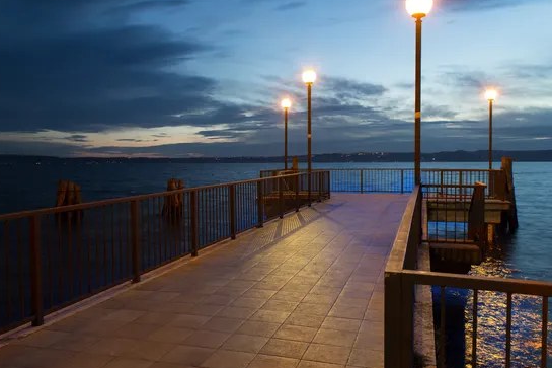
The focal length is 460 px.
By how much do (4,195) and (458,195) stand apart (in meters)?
63.9

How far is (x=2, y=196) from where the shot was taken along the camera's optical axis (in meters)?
62.3

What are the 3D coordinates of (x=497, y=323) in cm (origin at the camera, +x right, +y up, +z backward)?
(511, -322, -1074)

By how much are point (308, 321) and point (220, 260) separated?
3.10 m

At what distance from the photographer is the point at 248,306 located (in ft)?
16.8

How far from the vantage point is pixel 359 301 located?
5.24 metres

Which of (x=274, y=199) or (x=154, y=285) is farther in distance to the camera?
(x=274, y=199)

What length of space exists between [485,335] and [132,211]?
27.0ft

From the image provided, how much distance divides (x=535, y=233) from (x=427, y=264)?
23377 mm

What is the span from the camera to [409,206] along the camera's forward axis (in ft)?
16.8

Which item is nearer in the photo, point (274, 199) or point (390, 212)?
point (390, 212)

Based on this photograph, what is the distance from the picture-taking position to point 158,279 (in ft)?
20.6

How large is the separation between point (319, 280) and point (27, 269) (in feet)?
58.5

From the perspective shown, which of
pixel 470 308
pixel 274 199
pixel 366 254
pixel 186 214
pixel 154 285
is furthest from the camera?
pixel 186 214

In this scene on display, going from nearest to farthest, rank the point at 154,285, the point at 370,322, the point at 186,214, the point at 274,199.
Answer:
the point at 370,322
the point at 154,285
the point at 274,199
the point at 186,214

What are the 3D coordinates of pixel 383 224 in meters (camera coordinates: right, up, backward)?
(2.59, -0.98, -11.19)

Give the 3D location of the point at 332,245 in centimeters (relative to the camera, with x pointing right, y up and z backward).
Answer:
(105, -114, -857)

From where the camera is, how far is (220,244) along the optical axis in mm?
8785

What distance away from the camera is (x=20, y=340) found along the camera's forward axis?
417 centimetres

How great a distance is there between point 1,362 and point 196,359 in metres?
1.56

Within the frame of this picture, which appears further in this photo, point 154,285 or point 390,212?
point 390,212

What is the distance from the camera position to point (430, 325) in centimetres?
460

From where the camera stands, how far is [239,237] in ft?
31.3
